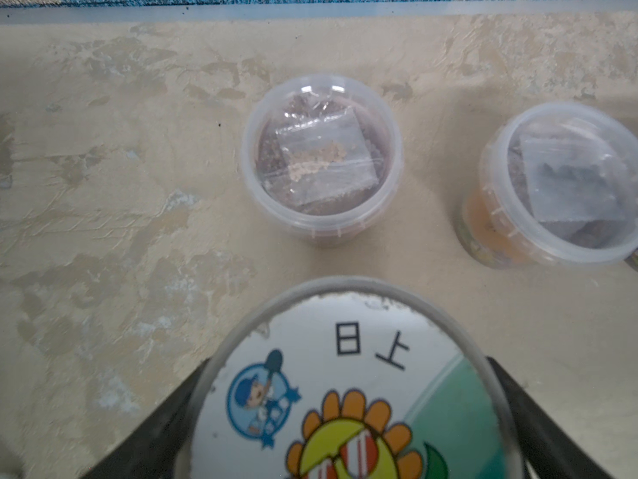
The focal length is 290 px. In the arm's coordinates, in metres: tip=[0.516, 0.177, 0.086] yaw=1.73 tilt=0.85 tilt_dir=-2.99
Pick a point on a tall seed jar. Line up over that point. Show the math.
Tall seed jar: pixel (341, 432)
Going straight down, the gripper lands at: (347, 383)
Error right in the picture ≈ -0.002 m
Error up in the picture ≈ -0.008 m
Picture right, in the arm's axes = (cos(yaw), sin(yaw)) = (cos(1.73), sin(1.73)) = (-0.159, 0.987)
Picture up, in the arm's axes = (-sin(yaw), cos(yaw)) = (-0.987, -0.159)
Move = error right × picture right + error up × picture up = -0.002 × (-0.159, 0.987) + (-0.008) × (-0.987, -0.159) = (0.008, -0.001) m
Goal = tip + move = (0.516, 0.177) + (0.008, -0.001) = (0.524, 0.176) m
Distance to move = √(0.008² + (-0.001)²) = 0.008 m
Lined up before moving (within 0.02 m)? 0.008 < 0.02, so yes
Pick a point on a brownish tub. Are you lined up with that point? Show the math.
Brownish tub: pixel (321, 158)
Going straight down, the gripper lands at: (347, 383)
Error right in the picture ≈ -0.012 m
Error up in the picture ≈ 0.080 m
Picture right, in the arm's axes = (cos(yaw), sin(yaw)) = (cos(1.73), sin(1.73)) = (-0.159, 0.987)
Picture up, in the arm's axes = (-sin(yaw), cos(yaw)) = (-0.987, -0.159)
Move = error right × picture right + error up × picture up = -0.012 × (-0.159, 0.987) + 0.080 × (-0.987, -0.159) = (-0.077, -0.025) m
Goal = tip + move = (0.516, 0.177) + (-0.077, -0.025) = (0.439, 0.152) m
Distance to move = √((-0.077)² + (-0.025)²) = 0.081 m
Lined up (within 0.02 m)? 0.081 ≥ 0.02, so no
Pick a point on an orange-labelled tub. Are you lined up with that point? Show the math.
Orange-labelled tub: pixel (565, 186)
Going straight down, the gripper lands at: (347, 383)
Error right in the picture ≈ 0.093 m
Error up in the picture ≈ 0.071 m
Picture right, in the arm's axes = (cos(yaw), sin(yaw)) = (cos(1.73), sin(1.73)) = (-0.159, 0.987)
Picture up, in the arm's axes = (-sin(yaw), cos(yaw)) = (-0.987, -0.159)
Move = error right × picture right + error up × picture up = 0.093 × (-0.159, 0.987) + 0.071 × (-0.987, -0.159) = (-0.085, 0.081) m
Goal = tip + move = (0.516, 0.177) + (-0.085, 0.081) = (0.431, 0.258) m
Distance to move = √((-0.085)² + 0.081²) = 0.117 m
Lined up (within 0.02 m)? 0.117 ≥ 0.02, so no
